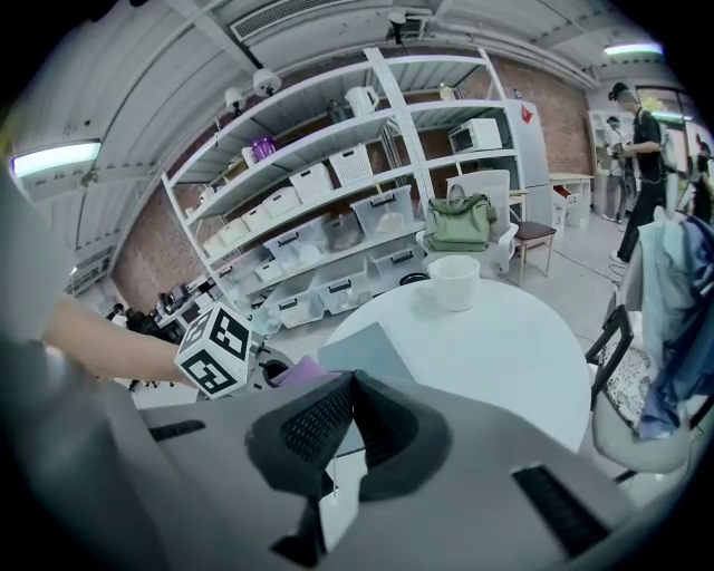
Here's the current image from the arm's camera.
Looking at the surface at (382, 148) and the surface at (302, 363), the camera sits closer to the surface at (302, 363).
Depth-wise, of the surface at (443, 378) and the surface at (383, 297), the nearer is the surface at (443, 378).
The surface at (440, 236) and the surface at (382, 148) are 46 in apart.
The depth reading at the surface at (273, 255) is 52 in.
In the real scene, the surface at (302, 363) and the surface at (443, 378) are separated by 8 in, point to point.
